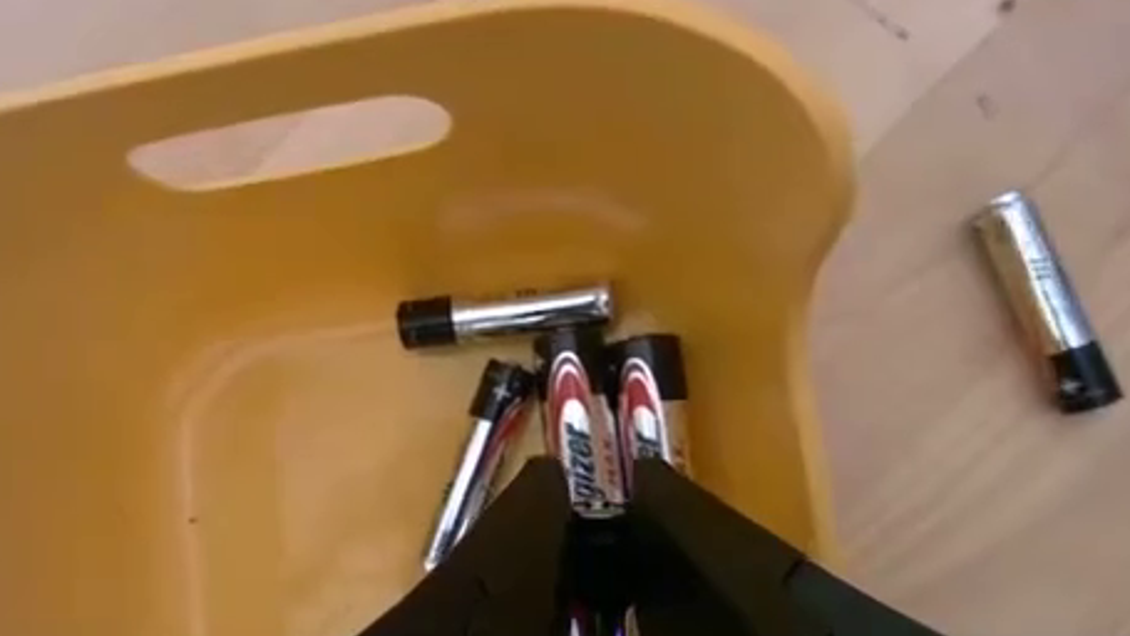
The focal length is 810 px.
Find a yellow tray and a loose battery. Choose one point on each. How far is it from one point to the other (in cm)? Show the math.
Yellow tray: pixel (16, 376), depth ≈ 14.1 cm
Loose battery: pixel (1039, 299), depth ≈ 15.1 cm
Difference in the image plane ≈ 18.8 cm
Depth difference = 15.1 − 14.1 = 1.0 cm
Total distance = √(difference in the image plane² + depth difference²) = √(18.8² + 1.0²) = 18.8 cm
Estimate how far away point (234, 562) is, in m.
0.167
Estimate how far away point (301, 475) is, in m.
0.168
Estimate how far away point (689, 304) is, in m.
0.143
